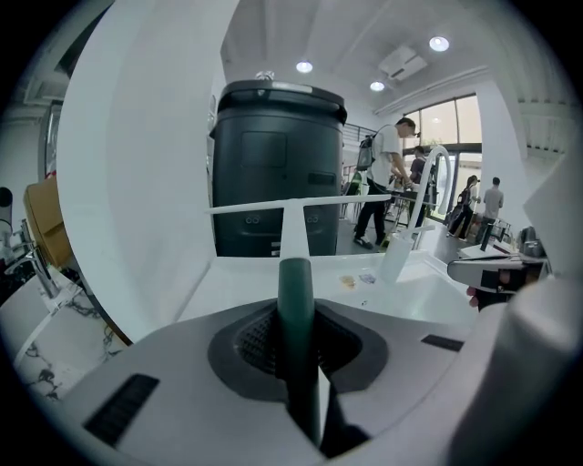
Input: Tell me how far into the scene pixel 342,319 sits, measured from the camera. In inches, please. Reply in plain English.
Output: About 2.7 in.
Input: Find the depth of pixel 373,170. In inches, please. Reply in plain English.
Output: Around 48.7 in.
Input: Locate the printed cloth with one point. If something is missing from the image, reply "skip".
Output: skip
